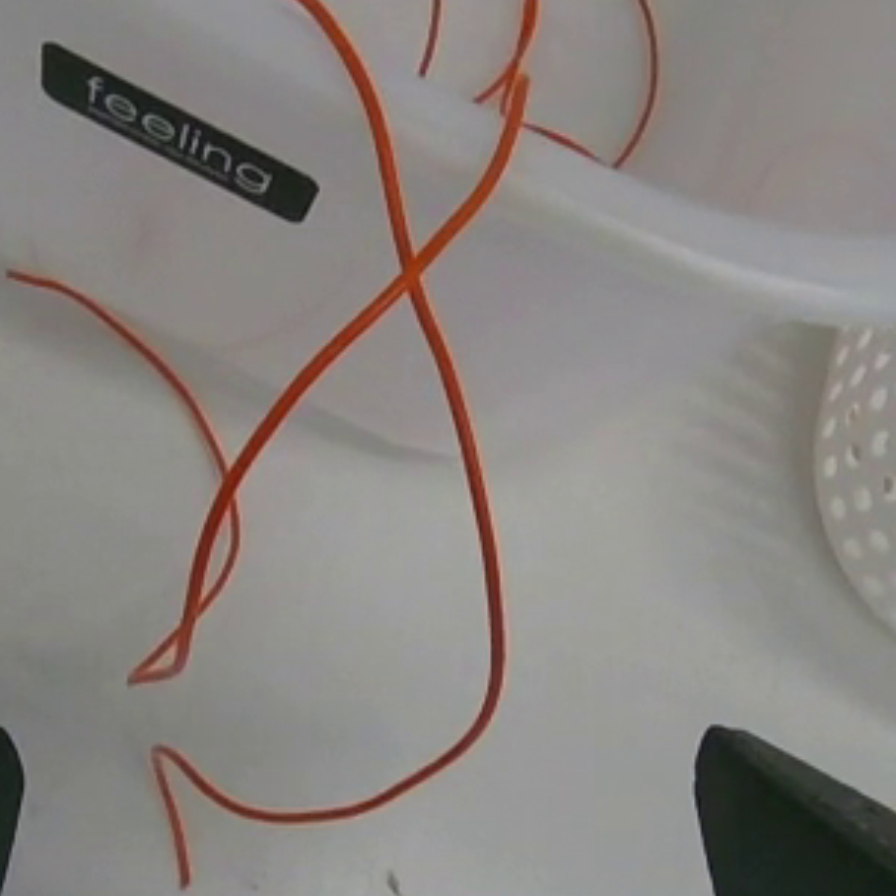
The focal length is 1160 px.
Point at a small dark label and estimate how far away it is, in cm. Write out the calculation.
Pixel: (178, 134)
Edges: (42, 65), (309, 206)
Size in pixels = sqrt((309 - 42)^2 + (206 - 65)^2) = 302 px
Actual size ≈ 4.5 cm
Distance from the camera = focal length * actual size / size in pixels = 1160 * 4.5 / 302 = 17.3 cm
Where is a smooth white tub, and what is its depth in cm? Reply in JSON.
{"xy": [799, 119], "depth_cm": 27.8}
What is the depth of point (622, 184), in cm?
14.9
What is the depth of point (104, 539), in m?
0.264
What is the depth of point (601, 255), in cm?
15.2
